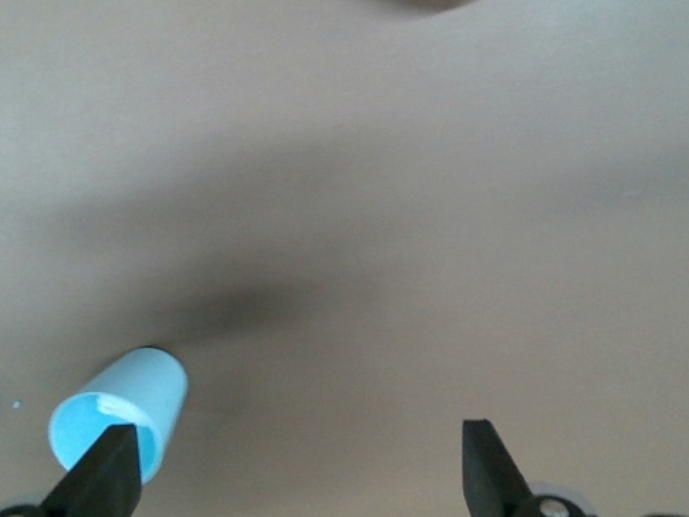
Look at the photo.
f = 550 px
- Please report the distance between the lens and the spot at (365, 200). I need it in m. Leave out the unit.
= 0.385
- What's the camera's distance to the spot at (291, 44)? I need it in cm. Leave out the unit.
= 35.3
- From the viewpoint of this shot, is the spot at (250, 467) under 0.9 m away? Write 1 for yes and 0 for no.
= 1
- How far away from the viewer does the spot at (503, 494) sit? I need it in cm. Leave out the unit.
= 11.7
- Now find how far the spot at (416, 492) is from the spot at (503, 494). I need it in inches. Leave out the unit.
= 14.9
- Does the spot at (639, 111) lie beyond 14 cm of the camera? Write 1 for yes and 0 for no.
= 1
